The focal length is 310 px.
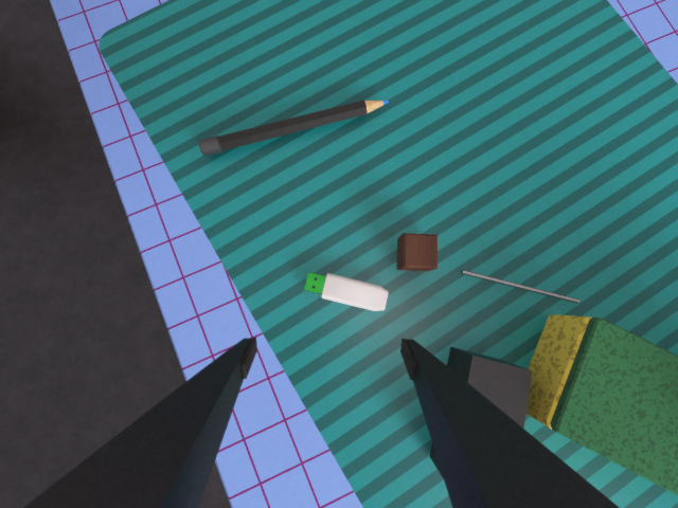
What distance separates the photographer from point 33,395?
1015mm

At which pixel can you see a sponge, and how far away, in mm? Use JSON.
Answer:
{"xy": [608, 394], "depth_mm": 160}

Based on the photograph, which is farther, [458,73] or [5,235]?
[5,235]

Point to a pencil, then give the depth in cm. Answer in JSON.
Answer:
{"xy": [287, 126], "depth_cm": 21.0}

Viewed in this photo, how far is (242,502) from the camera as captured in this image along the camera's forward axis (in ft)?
0.61

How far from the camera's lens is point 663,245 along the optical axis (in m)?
0.21

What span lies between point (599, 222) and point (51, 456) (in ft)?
4.96

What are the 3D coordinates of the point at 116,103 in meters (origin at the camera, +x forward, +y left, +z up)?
(0.221, 0.161, 0.109)

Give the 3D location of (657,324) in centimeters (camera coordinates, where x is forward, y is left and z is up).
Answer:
(20.5, -21.3, -4.7)

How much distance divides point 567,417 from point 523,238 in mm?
110

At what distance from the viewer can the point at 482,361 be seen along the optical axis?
168 mm

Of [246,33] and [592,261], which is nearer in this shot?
[592,261]

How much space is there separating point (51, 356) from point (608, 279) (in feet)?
4.77

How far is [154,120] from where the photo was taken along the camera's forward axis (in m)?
0.22

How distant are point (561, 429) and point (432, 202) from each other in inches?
5.76

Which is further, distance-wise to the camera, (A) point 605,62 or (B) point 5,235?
(B) point 5,235

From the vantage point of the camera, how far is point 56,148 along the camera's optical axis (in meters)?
1.14

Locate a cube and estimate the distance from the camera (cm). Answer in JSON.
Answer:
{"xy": [416, 252], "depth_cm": 18.7}

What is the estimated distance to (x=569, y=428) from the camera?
0.515 ft

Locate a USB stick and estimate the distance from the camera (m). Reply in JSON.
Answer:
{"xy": [348, 291], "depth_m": 0.194}

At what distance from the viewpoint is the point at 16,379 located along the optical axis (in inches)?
40.20
